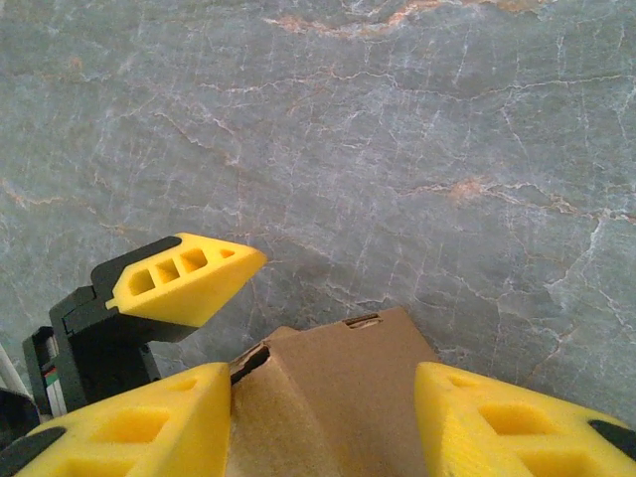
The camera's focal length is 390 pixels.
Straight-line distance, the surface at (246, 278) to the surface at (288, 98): 13.4 centimeters.
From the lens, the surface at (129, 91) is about 33.0 centimeters away.
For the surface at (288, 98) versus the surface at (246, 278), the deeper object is the surface at (288, 98).
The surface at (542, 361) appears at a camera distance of 18.4 centimeters.
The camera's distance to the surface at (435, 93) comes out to 21.6 centimeters.
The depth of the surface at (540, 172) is 19.1 centimeters.
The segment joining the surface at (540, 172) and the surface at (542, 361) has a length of 9.1 centimeters.
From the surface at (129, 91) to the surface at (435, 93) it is 25.9 centimeters.
